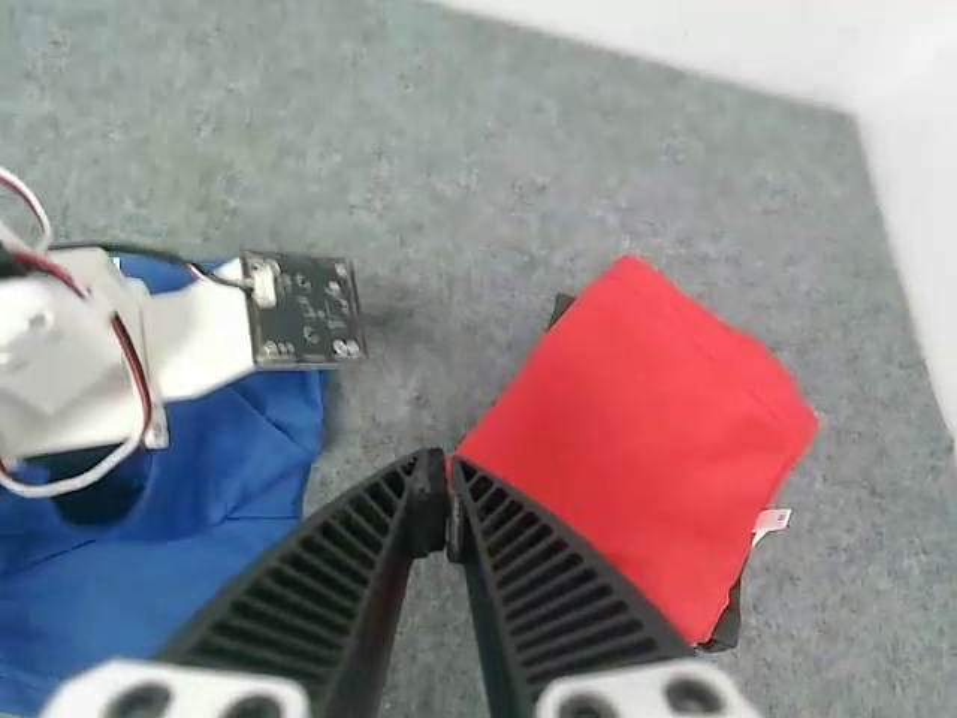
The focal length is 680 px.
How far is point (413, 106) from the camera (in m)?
0.443
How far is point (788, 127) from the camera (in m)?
0.550
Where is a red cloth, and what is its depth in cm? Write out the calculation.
Position in the image: (649, 422)
Opposite edges: (539, 342), (756, 519)
Size in the image = sqrt((756 - 539)^2 + (519 - 342)^2) = 280 px
Actual size ≈ 13.6 cm
Depth = focal length * actual size / size in the image = 680 * 13.6 / 280 = 33.0 cm
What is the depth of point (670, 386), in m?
0.350
